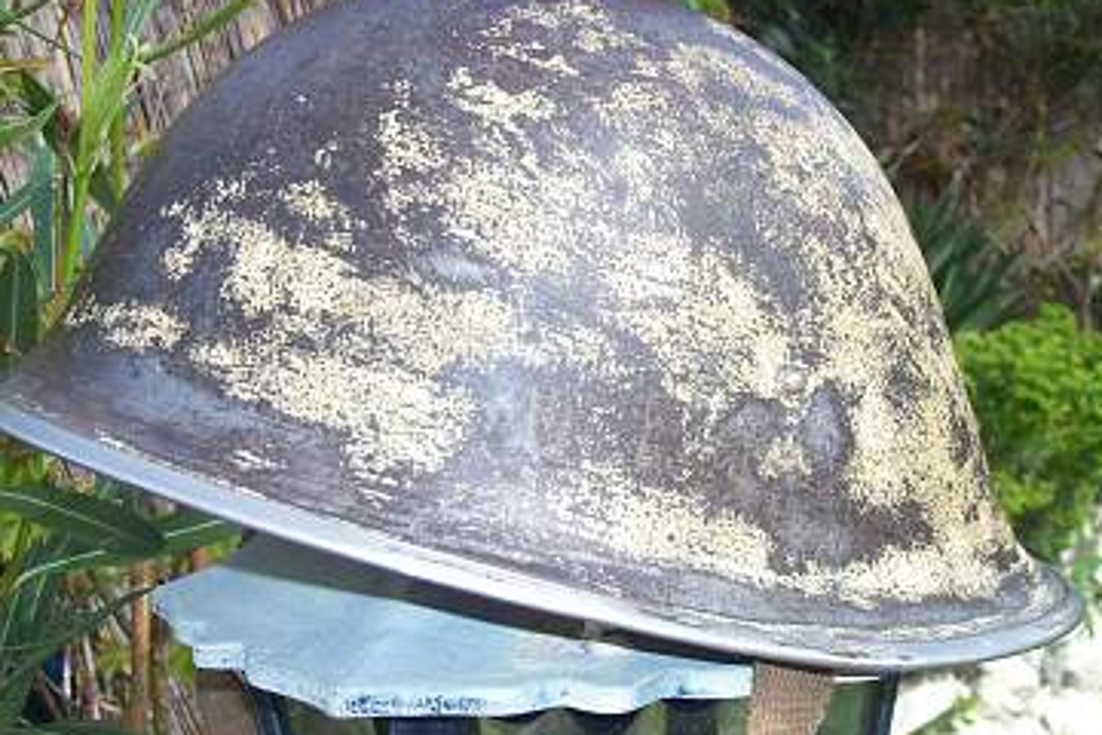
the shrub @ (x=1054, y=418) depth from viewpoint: 373.9 centimetres
